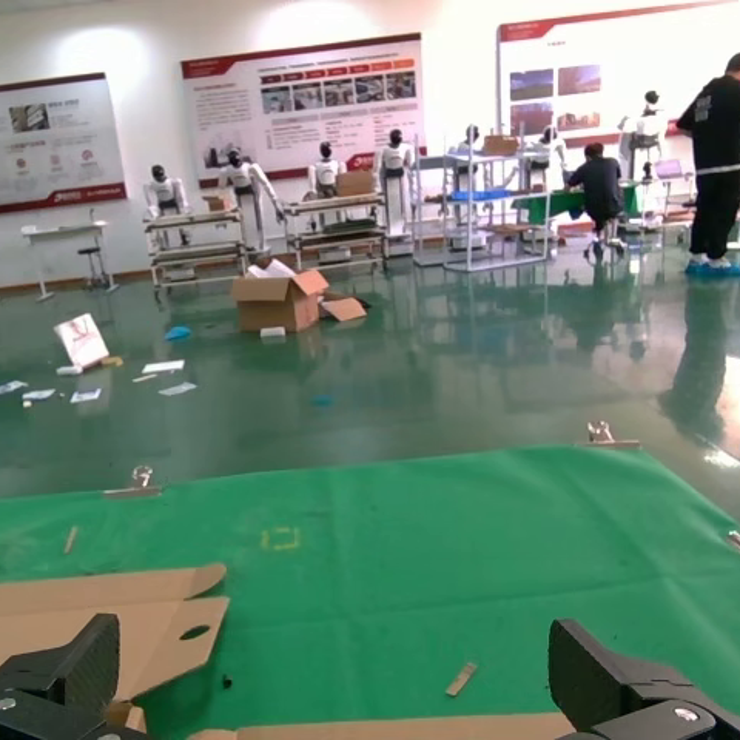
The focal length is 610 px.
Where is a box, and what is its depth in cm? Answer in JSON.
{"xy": [269, 301], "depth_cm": 435.9}
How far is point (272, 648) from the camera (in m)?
0.483
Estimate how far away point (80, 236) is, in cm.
718.3
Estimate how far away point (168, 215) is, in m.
6.838
